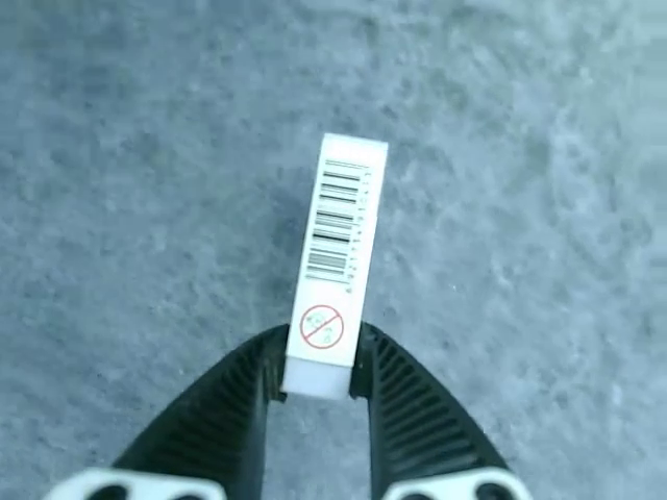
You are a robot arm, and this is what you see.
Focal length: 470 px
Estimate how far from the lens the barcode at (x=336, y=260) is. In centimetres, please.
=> 11.5cm
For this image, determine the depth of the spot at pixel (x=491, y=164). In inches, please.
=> 5.7in
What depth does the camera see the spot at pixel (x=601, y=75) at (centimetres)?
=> 14.1cm
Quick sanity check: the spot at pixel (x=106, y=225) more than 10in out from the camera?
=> nope
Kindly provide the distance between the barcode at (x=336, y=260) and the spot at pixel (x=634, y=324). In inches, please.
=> 4.2in
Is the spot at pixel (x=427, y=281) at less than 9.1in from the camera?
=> yep
